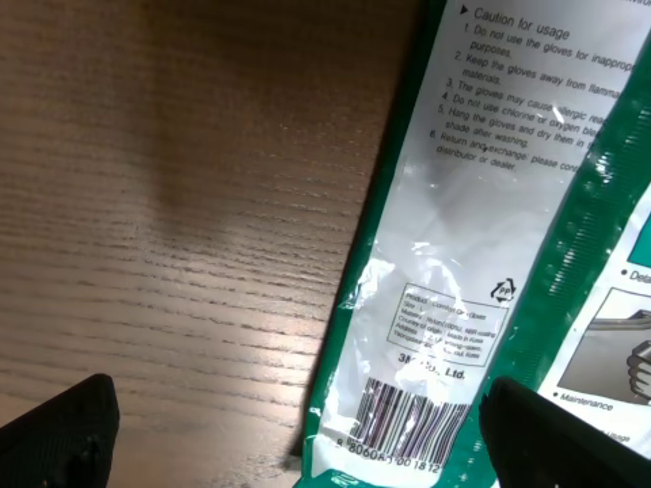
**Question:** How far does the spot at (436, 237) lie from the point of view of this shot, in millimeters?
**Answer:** 137mm

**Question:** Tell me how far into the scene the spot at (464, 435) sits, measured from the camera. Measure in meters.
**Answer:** 0.161m

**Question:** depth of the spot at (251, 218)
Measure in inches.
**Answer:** 5.5in

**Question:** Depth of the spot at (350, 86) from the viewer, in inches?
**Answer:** 5.1in

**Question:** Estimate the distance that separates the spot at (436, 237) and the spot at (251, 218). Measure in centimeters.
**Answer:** 5.8cm

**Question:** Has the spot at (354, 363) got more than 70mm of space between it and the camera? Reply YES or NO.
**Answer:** YES

